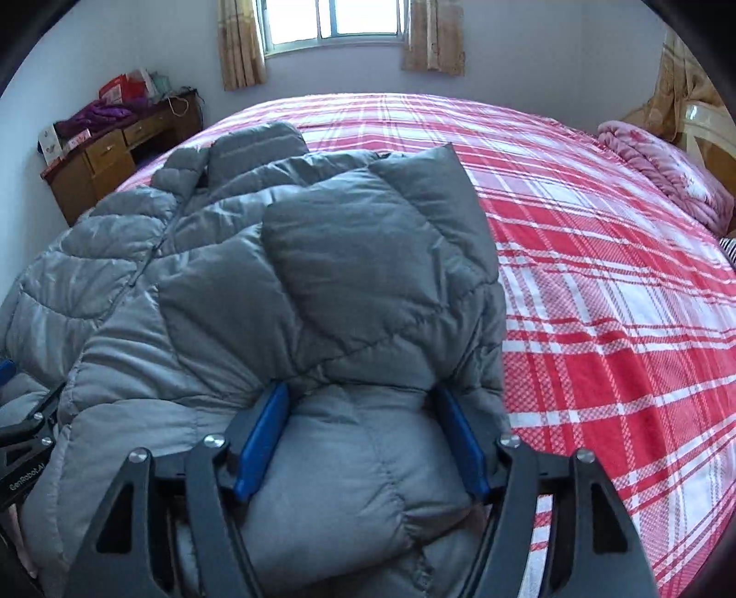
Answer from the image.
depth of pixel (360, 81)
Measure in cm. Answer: 135.2cm
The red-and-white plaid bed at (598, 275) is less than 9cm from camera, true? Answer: no
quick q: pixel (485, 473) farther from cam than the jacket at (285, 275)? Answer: no
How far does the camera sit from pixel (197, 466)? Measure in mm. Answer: 59mm
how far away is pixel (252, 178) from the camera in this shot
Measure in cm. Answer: 20.5cm
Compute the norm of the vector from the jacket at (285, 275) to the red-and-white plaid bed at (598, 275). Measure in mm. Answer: 220mm
